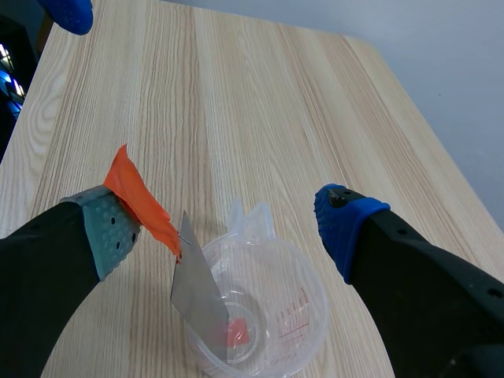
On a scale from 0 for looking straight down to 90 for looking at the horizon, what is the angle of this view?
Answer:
38 degrees.
